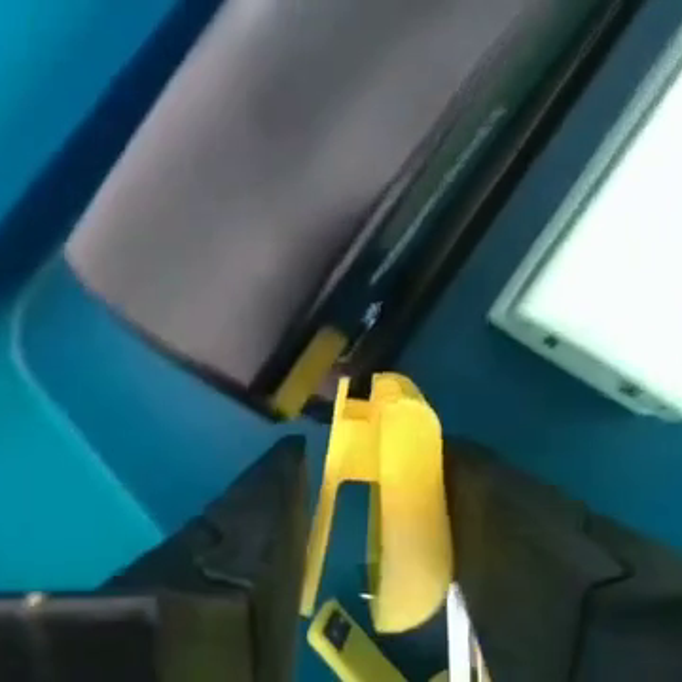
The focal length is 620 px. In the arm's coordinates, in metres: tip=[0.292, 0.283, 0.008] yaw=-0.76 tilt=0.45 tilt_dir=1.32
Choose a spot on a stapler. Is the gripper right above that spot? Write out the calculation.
Stapler: pixel (326, 190)
Spot straight below the gripper: (368, 454)
Error right in the image: about 0.004 m
Error up in the image: about 0.032 m
Image right, in the arm's axes = (cos(yaw), sin(yaw)) = (cos(-0.76), sin(-0.76)) = (0.725, -0.689)
Image up, in the arm's axes = (-sin(yaw), cos(yaw)) = (0.689, 0.725)
Move = error right * image right + error up * image up = 0.004 * (0.725, -0.689) + 0.032 * (0.689, 0.725) = (0.025, 0.020) m
New position = tip + move = (0.292, 0.283) + (0.025, 0.020) = (0.317, 0.303) m
Length of the move = sqrt(0.025^2 + 0.020^2) = 0.032 m
Lined up (within 0.02 m)? 0.032 >= 0.02, so no
